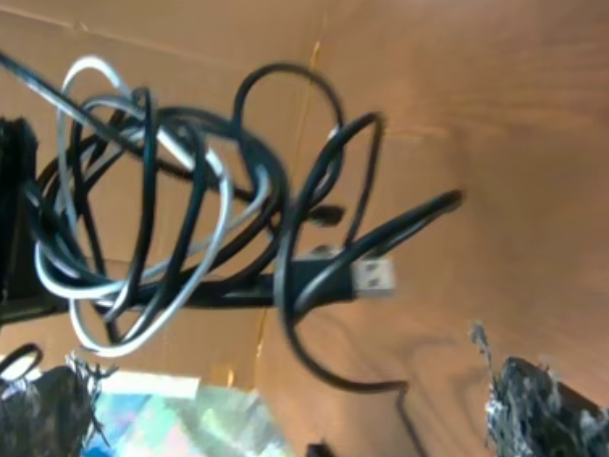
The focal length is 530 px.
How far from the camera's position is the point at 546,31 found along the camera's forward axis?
41.7 centimetres

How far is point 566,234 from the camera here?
36.7cm

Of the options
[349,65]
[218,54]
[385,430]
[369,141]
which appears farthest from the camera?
[218,54]

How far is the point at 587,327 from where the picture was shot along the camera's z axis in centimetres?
33.9

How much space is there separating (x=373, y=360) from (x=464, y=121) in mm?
271

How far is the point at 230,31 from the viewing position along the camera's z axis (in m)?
0.930

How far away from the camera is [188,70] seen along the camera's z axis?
91.3cm

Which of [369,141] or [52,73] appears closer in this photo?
[369,141]

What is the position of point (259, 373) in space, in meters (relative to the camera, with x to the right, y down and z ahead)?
(-0.085, 0.269, 0.976)

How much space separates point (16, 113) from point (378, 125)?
597 mm

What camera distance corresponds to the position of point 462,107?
0.509 metres

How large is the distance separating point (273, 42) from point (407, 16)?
36.6cm

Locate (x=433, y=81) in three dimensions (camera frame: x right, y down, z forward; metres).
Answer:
(0.138, -0.158, 0.566)

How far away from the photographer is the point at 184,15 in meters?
0.903

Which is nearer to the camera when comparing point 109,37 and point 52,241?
point 52,241

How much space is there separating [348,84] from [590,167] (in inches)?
19.61

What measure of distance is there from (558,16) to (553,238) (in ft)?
0.570

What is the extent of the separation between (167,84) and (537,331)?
739mm

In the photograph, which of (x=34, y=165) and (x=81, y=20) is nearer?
(x=34, y=165)

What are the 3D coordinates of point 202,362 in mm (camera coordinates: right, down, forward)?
(-194, 253, 988)

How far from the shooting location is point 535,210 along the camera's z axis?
398 mm

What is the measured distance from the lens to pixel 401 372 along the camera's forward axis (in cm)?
53.3

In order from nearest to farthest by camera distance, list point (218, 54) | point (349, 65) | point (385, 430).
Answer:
point (385, 430) < point (349, 65) < point (218, 54)
